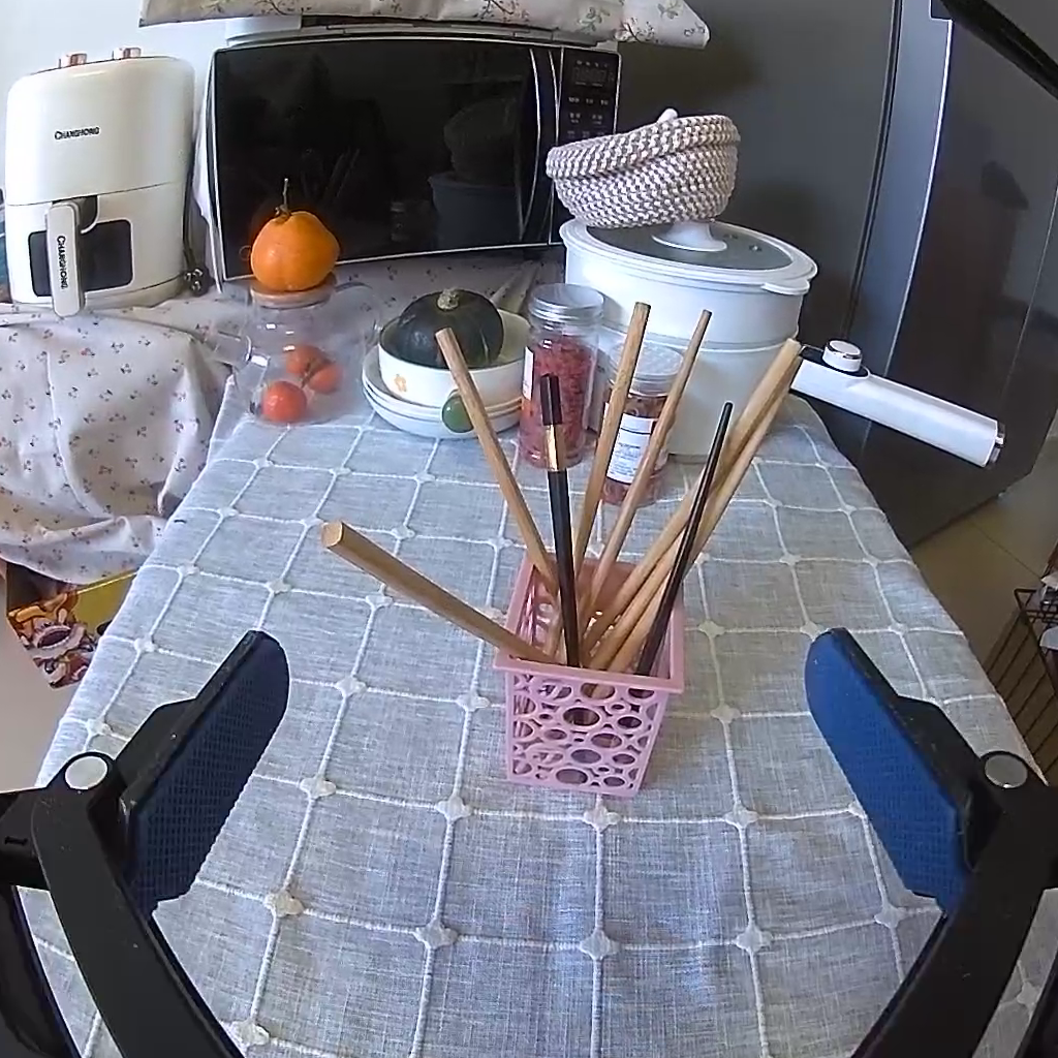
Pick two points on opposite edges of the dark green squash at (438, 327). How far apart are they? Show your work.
Actual span ≈ 10.8 cm
Edges: (387, 326), (503, 329)
Span in pixels = √((503 - 387)² + (329 - 326)²) = 116 px
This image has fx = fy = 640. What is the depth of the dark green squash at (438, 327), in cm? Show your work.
Distance from the camera = focal length × actual span / span in pixels = 640 × 10.8 / 116 = 59.6 cm
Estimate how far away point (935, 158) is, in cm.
49.5
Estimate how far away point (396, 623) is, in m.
0.383
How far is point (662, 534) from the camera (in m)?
0.285
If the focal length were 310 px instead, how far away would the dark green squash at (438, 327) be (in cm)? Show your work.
Distance from the camera = focal length × actual span / span in pixels = 310 × 10.8 / 116 = 28.9 cm
